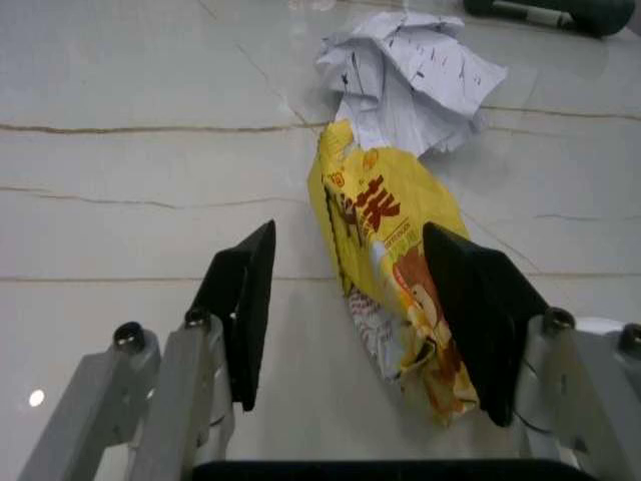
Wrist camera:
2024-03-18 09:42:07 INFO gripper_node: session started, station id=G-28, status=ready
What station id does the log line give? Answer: Station id G-28
what's the gap in depth from the tissue at <410, 75> to pixel <597, 115> Answer: 9.4 centimeters
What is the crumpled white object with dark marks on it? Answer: It looks like a crumpled piece of paper.
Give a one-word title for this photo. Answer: Litter
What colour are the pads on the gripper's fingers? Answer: The pads on the gripper's fingers are black.
